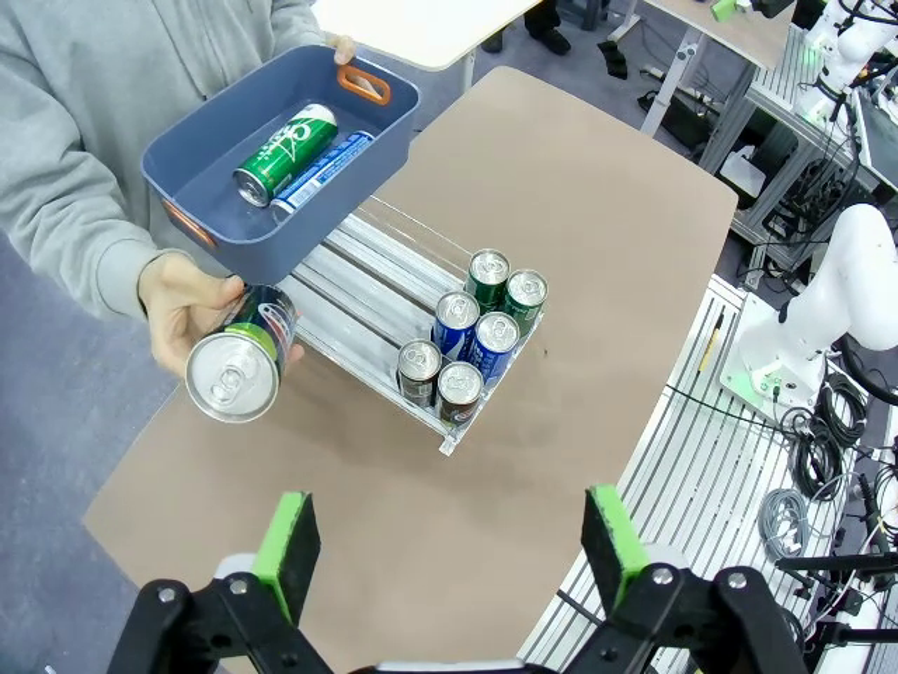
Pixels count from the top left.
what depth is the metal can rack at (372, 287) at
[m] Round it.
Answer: 0.75
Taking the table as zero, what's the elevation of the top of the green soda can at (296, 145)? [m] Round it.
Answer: 0.29
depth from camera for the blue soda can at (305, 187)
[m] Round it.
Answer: 0.49
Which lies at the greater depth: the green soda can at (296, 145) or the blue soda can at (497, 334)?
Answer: blue soda can
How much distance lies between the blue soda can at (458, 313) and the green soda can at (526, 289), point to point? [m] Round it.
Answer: 0.09
